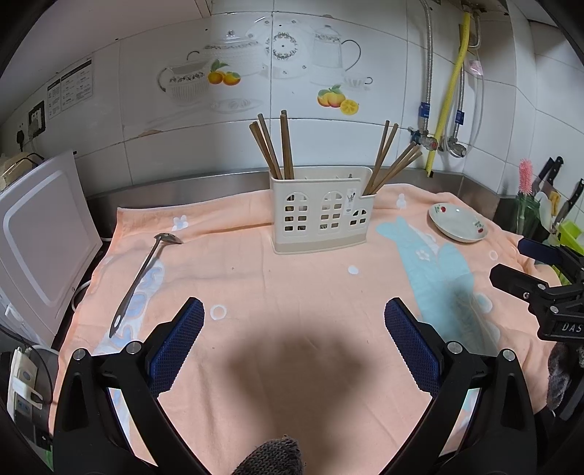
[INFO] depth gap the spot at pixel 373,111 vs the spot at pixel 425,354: 385 millimeters
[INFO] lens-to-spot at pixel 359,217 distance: 413 millimeters
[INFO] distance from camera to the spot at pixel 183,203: 447 millimeters
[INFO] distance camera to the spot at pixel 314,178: 406 millimeters
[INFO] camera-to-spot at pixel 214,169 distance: 451 millimeters
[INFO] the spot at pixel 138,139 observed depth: 364 millimeters
